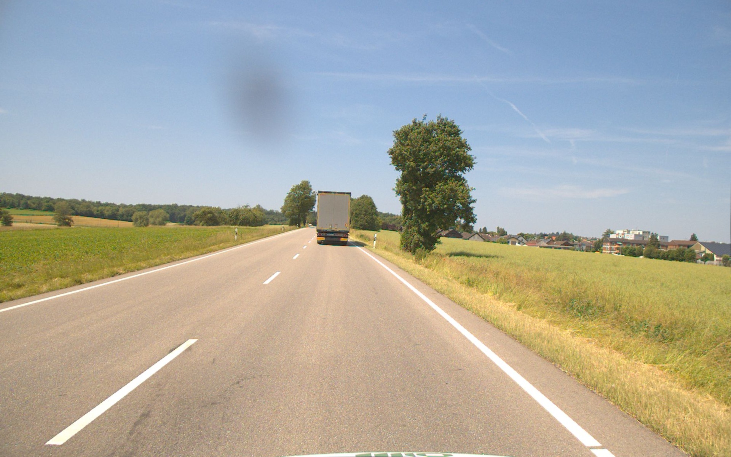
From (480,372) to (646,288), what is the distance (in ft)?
57.1

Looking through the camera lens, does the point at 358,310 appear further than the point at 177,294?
No

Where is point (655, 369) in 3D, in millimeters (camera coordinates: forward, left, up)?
(8056, -3726, -1812)

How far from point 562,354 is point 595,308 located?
9.23 meters

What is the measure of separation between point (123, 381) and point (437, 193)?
36831 mm

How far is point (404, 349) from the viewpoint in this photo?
775 centimetres

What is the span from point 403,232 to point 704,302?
2897 cm

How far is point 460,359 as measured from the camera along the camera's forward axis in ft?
23.7

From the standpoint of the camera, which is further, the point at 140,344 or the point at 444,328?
the point at 444,328

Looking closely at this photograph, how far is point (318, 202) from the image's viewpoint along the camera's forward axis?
4617 cm

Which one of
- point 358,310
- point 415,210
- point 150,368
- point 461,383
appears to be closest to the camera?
point 461,383

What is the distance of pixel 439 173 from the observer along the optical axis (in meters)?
42.9

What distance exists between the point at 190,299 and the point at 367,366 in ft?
22.3

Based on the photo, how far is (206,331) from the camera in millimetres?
8955

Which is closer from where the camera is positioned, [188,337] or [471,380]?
[471,380]

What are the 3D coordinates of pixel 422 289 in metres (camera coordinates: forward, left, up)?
(15.40, -1.28, -1.54)

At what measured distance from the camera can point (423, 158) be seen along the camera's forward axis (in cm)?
4208

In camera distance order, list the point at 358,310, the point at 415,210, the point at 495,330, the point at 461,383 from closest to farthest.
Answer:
the point at 461,383 < the point at 495,330 < the point at 358,310 < the point at 415,210

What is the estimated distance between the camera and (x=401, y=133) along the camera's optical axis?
1743 inches

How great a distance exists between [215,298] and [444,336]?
19.3ft

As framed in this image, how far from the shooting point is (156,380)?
6.12 metres

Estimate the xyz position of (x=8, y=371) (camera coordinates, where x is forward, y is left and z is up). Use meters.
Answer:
(6.39, 3.77, -1.45)

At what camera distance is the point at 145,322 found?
31.7 feet
